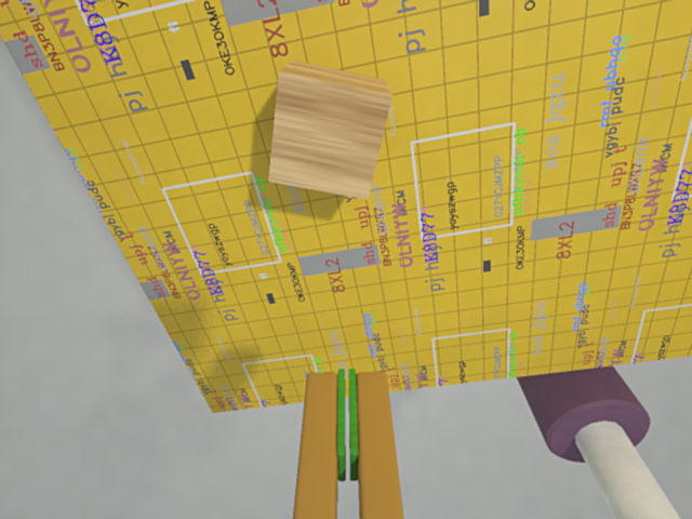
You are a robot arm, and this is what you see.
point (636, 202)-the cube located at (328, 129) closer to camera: The cube located at (328, 129).
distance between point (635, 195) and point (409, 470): 183.1 centimetres.
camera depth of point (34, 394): 156.3 centimetres.
